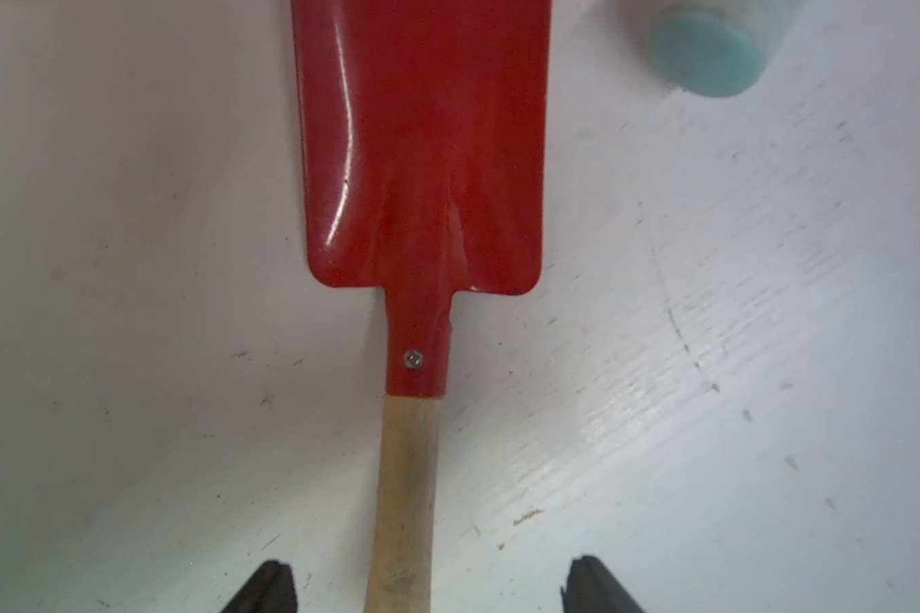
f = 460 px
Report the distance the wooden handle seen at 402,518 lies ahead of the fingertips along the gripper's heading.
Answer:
About 26mm.
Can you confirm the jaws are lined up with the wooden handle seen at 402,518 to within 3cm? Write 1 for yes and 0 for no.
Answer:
1
